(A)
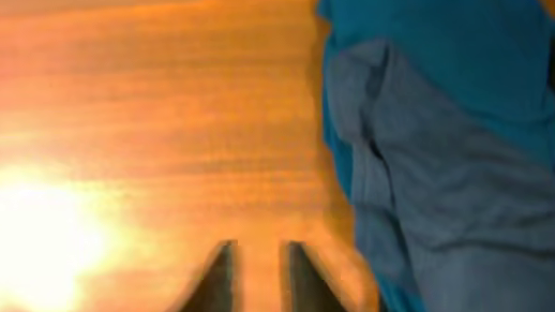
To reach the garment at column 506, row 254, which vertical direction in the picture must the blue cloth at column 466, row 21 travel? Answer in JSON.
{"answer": "down"}
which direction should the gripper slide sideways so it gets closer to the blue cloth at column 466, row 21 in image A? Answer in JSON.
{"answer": "right"}
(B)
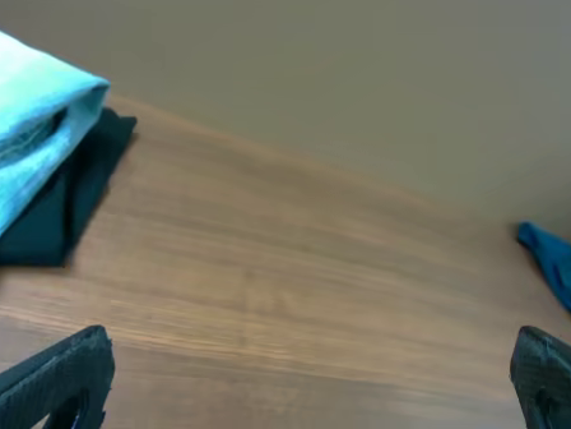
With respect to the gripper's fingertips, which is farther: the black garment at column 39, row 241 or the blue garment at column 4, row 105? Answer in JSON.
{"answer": "blue garment"}
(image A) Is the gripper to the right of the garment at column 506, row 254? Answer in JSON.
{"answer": false}
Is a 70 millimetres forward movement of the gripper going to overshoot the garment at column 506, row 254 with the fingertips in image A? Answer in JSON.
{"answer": false}
